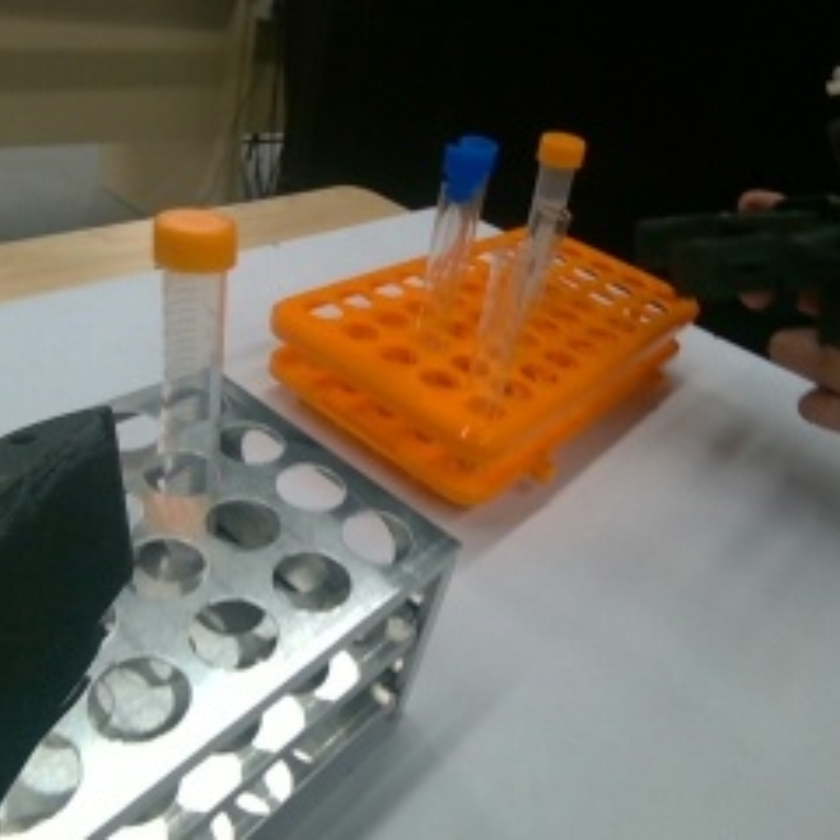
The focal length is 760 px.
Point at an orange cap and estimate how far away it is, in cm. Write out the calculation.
Position in the image: (194, 250)
Edge pixels: (155, 241), (236, 241)
Span in the image = 236 - 155 = 81 px
True span ≈ 2.0 cm
Depth = focal length * true span / span in the image = 760 * 2.0 / 81 = 18.8 cm
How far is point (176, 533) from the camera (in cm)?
17.8
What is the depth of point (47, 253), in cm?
47.0
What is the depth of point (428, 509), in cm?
32.1
